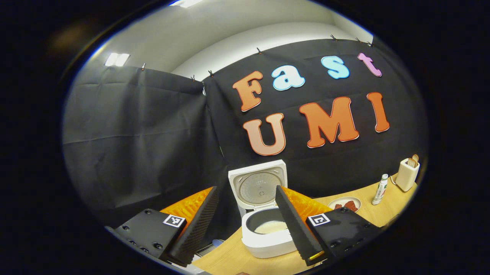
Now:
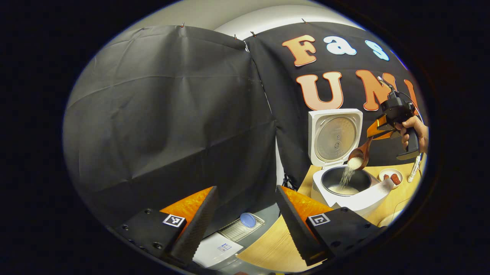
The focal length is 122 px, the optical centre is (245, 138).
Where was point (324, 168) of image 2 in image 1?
[255, 210]
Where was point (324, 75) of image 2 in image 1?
[267, 118]
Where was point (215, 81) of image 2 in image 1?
[167, 136]
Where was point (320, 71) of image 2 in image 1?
[264, 114]
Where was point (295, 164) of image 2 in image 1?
hidden
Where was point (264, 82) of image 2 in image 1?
[217, 128]
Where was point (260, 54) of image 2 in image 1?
[214, 97]
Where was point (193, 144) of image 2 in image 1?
[152, 190]
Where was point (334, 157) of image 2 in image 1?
[263, 202]
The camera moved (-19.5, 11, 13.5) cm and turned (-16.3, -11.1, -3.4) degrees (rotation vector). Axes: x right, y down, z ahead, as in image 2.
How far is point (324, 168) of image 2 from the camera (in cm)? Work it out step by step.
In image 1: (255, 210)
Lens distortion: too large to triangulate
Depth: about 42.4 cm
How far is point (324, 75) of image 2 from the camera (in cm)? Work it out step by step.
In image 1: (267, 118)
Lens distortion: too large to triangulate
Depth: about 56.9 cm
